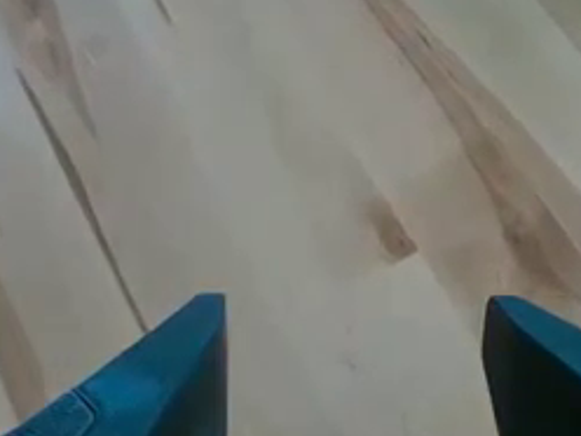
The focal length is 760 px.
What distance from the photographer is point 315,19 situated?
273 mm

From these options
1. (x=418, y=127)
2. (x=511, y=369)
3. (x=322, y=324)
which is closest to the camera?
(x=511, y=369)

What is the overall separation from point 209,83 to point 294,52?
3.1cm

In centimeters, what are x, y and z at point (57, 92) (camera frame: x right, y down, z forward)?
(-8.1, -4.4, 26.6)

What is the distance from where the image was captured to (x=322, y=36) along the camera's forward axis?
0.27 metres

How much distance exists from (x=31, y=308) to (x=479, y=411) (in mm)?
140

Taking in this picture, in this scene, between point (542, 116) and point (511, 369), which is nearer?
point (511, 369)

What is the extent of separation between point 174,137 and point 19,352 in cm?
8.4

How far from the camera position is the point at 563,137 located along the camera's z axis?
0.25 metres

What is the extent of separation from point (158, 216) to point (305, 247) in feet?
0.16

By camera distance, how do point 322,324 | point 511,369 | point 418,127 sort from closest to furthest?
point 511,369
point 322,324
point 418,127

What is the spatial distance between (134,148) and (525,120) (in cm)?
13.2

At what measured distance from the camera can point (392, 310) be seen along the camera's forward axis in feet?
0.77

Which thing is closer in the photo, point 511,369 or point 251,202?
point 511,369

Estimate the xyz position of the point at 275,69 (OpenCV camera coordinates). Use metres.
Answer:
(-0.005, -0.052, 0.266)

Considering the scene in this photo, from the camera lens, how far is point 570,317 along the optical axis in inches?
9.17

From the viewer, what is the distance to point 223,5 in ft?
0.91

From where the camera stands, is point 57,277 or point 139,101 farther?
point 139,101

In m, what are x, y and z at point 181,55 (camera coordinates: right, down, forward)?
(-0.038, -0.057, 0.269)

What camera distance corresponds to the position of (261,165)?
25.4cm

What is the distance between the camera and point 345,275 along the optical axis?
240 mm

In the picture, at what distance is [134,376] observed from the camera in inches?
3.12

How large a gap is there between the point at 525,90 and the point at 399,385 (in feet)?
0.36
